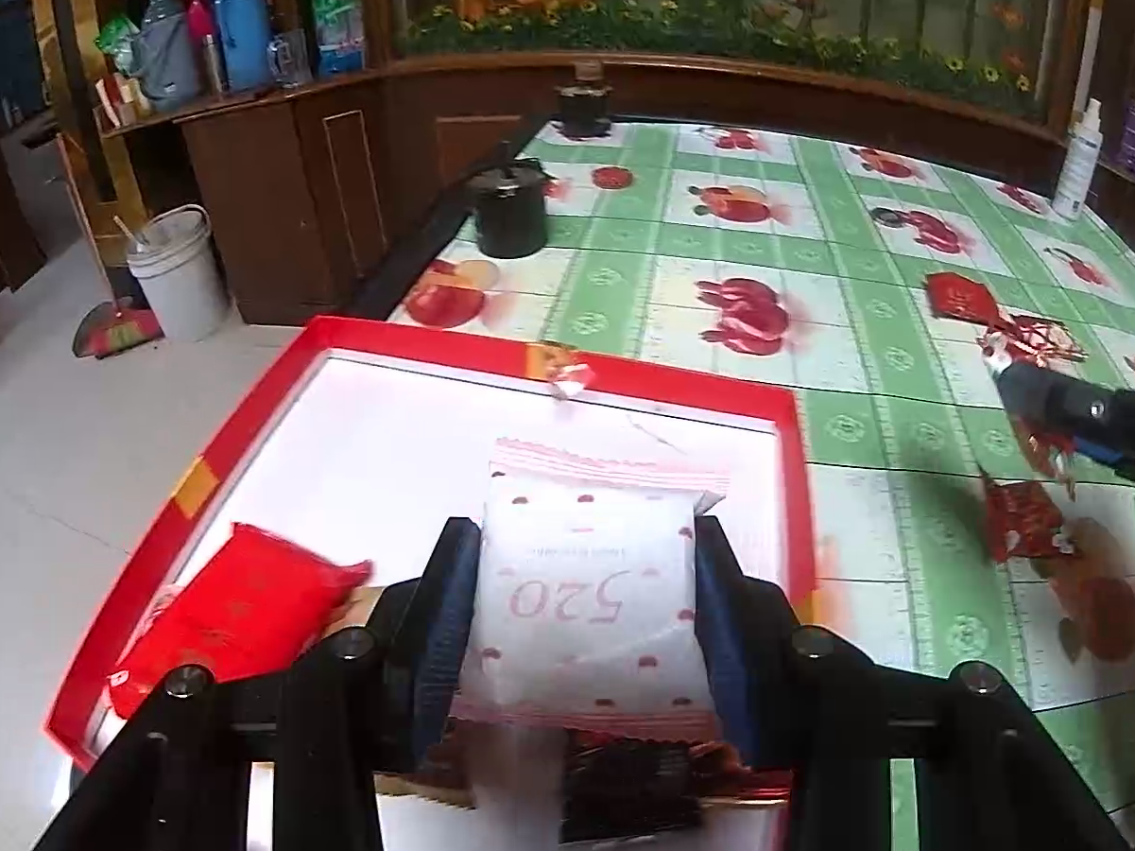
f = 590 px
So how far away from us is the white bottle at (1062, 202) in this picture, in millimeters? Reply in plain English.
Relative to the camera, the white bottle at (1062, 202) sits at a depth of 567 millimeters.

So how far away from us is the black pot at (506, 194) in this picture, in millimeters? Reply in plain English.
Relative to the camera, the black pot at (506, 194) sits at a depth of 406 millimeters.

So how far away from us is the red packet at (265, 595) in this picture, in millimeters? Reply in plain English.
Relative to the camera, the red packet at (265, 595) sits at a depth of 180 millimeters.

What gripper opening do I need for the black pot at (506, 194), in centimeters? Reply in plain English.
The physical width of the black pot at (506, 194) comes out to 5.2 centimeters.

